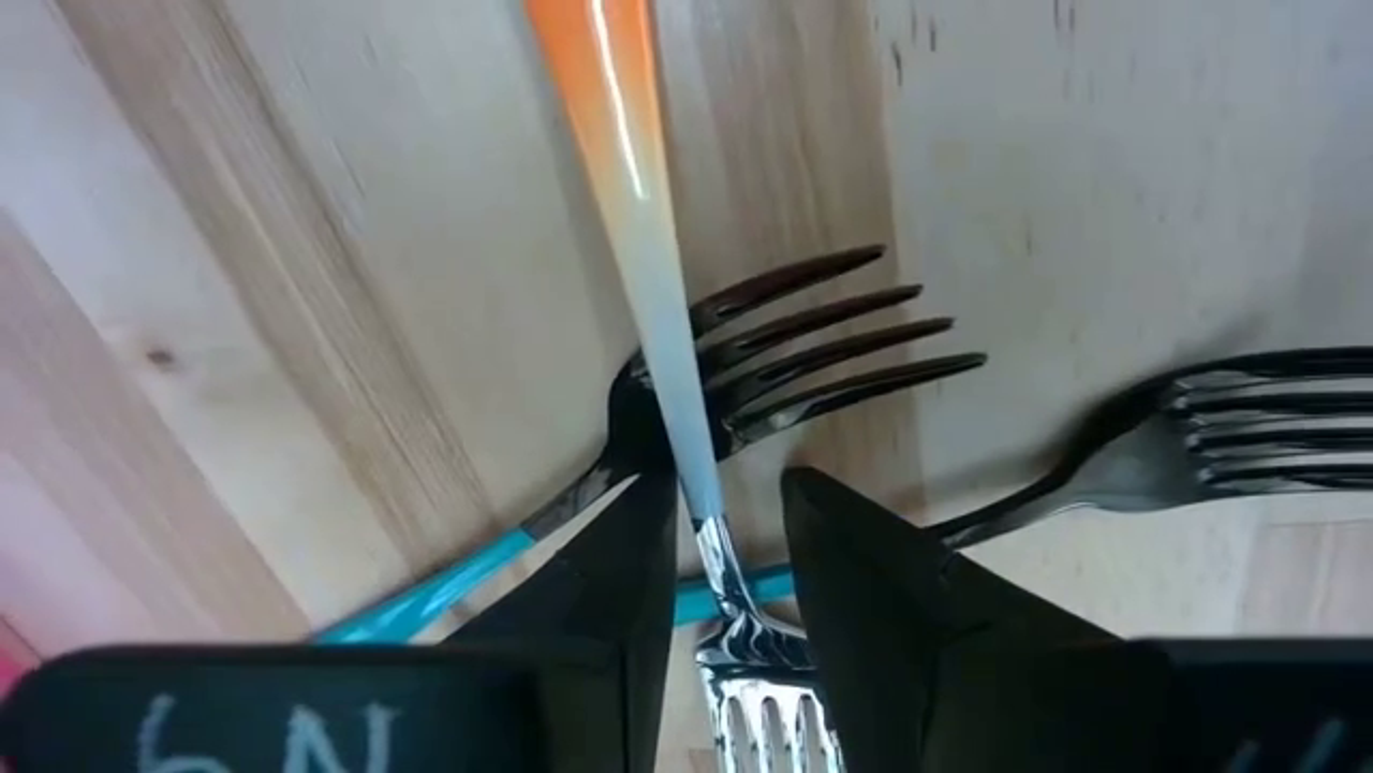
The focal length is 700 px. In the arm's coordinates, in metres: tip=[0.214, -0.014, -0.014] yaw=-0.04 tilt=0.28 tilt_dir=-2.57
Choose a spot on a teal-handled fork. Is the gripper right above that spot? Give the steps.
Teal-handled fork: at (638, 421)
Going straight down, the gripper lands at: (752, 503)
Gap right in the image ≈ -0.017 m
Gap up in the image ≈ 0.016 m
Image right, in the arm's axes = (cos(yaw), sin(yaw)) = (cos(-0.04), sin(-0.04)) = (0.999, -0.040)
Image up, in the arm's axes = (-sin(yaw), cos(yaw)) = (0.040, 0.999)
Move = gap right · image right + gap up · image up = -0.017 · (0.999, -0.040) + 0.016 · (0.040, 0.999) = (-0.016, 0.017) m
Target = tip + move = (0.214, -0.014) + (-0.016, 0.017) = (0.198, 0.003) m
Distance to move = √((-0.016)² + 0.017²) = 0.023 m
Lined up (within 0.02 m)? 0.023 ≥ 0.02, so no
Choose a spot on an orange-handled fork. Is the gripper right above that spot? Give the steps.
Orange-handled fork: at (623, 129)
Going straight down, the gripper lands at: (752, 503)
Gap right in the image ≈ -0.015 m
Gap up in the image ≈ 0.056 m
Image right, in the arm's axes = (cos(yaw), sin(yaw)) = (cos(-0.04), sin(-0.04)) = (0.999, -0.040)
Image up, in the arm's axes = (-sin(yaw), cos(yaw)) = (0.040, 0.999)
Move = gap right · image right + gap up · image up = -0.015 · (0.999, -0.040) + 0.056 · (0.040, 0.999) = (-0.013, 0.057) m
Target = tip + move = (0.214, -0.014) + (-0.013, 0.057) = (0.201, 0.043) m
Distance to move = √((-0.013)² + 0.057²) = 0.058 m
Lined up (within 0.02 m)? 0.058 ≥ 0.02, so no
